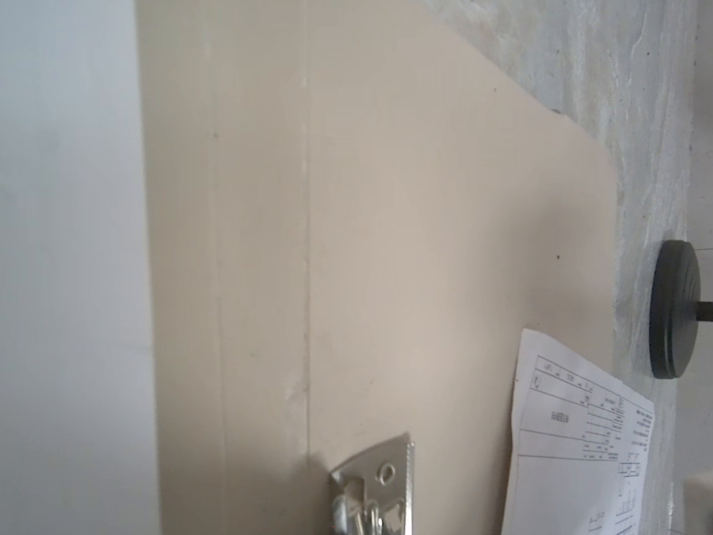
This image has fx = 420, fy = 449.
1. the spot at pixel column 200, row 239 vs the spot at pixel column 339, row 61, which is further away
The spot at pixel column 339, row 61.
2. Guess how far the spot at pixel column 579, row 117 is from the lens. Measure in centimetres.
21.8 cm.
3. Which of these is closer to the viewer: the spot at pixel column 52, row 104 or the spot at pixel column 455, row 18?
The spot at pixel column 52, row 104.
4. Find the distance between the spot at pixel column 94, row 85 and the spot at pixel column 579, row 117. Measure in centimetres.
21.6 cm.
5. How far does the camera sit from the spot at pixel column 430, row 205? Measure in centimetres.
12.2 cm.
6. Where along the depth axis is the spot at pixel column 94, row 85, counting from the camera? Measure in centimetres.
6.4 cm.
